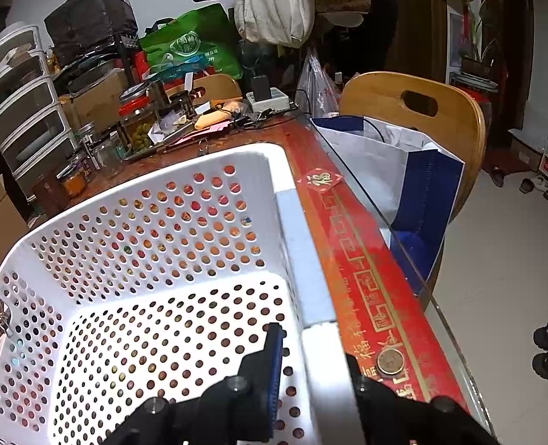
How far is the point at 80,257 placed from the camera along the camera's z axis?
22.6cm

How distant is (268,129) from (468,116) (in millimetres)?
426

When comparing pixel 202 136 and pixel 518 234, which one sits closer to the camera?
pixel 202 136

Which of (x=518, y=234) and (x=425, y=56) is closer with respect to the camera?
(x=518, y=234)

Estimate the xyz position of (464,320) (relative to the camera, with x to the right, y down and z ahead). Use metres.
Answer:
(0.836, 0.403, 0.898)

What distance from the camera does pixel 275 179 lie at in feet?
0.492

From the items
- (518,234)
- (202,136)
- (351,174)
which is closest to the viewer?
(351,174)

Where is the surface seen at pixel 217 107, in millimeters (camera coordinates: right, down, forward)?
(-154, -310, 662)

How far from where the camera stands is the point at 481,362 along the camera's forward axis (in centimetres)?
73.6

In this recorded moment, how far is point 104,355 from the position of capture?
20.9cm

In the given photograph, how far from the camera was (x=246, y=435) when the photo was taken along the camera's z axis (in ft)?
0.212

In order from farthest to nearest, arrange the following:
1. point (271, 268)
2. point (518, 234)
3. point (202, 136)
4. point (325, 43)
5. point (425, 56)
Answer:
point (425, 56) → point (518, 234) → point (325, 43) → point (202, 136) → point (271, 268)

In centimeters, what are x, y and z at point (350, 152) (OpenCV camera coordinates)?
(15.2, -14.6, 51.7)

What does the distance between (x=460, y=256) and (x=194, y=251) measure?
1.384m

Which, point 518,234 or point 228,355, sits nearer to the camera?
point 228,355

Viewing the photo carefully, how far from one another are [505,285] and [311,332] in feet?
4.843

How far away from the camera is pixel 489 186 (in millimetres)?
1534

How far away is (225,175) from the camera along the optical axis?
0.199 meters

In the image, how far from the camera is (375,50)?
0.826 m

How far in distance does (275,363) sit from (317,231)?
223mm

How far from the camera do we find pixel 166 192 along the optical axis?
20.3 cm

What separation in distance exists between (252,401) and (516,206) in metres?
2.178

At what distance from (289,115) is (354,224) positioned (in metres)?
0.446
